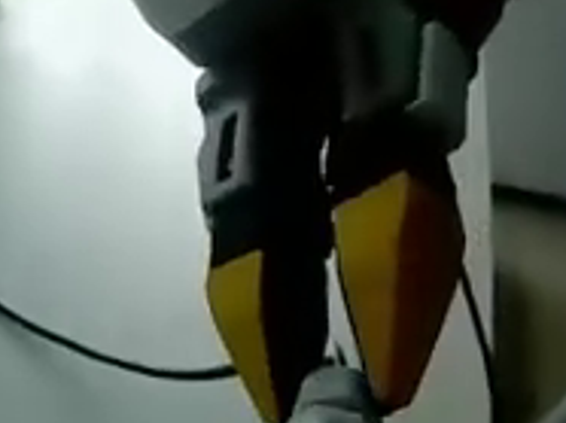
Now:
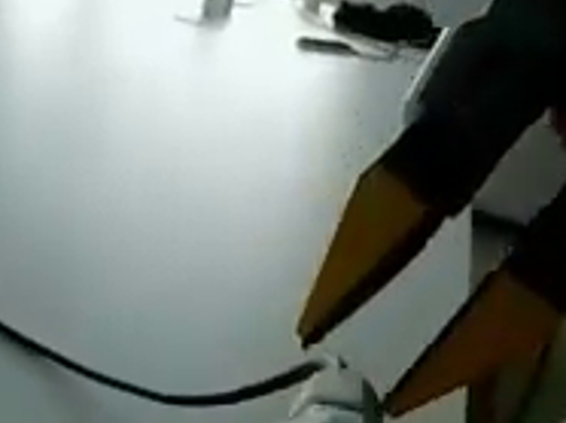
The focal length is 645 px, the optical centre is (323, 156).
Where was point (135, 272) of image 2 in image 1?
[161, 265]
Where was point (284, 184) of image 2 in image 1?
hidden
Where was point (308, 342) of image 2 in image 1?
moved
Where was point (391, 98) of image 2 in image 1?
hidden
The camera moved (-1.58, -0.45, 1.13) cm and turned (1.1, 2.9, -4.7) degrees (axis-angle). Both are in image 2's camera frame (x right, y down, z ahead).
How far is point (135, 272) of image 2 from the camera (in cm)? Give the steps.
Match in image 1: (161, 265)
Lens distortion: too large to triangulate
Depth by eye ≈ 46.0 cm
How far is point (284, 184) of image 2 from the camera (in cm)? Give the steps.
Match in image 1: hidden, so can't triangulate
Depth by eye ≈ 66.9 cm
